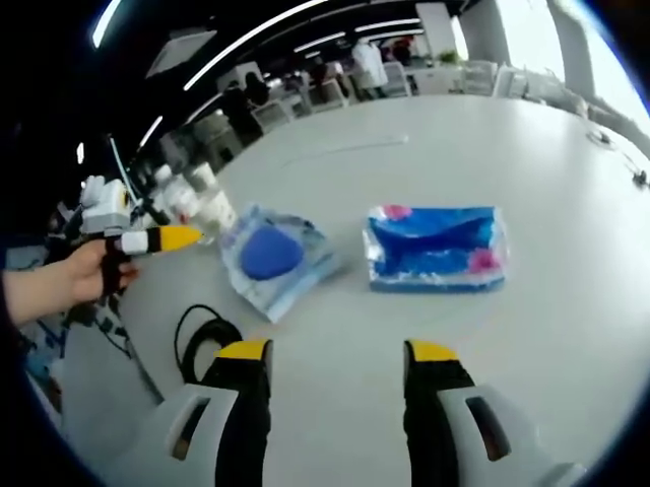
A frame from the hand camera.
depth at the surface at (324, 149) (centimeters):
50.5
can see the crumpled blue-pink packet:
Yes.
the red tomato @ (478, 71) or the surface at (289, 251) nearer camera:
No red tomato in view.
